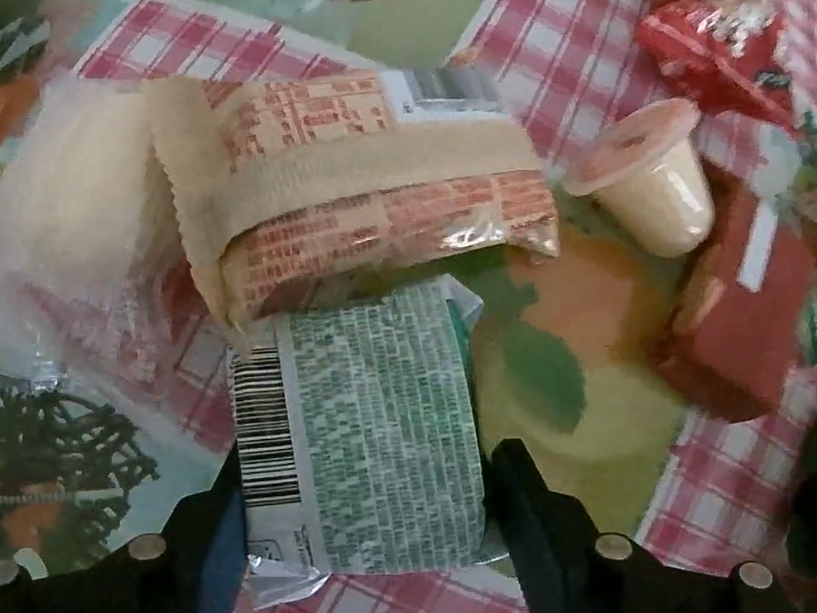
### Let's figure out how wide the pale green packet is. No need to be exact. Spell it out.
two inches

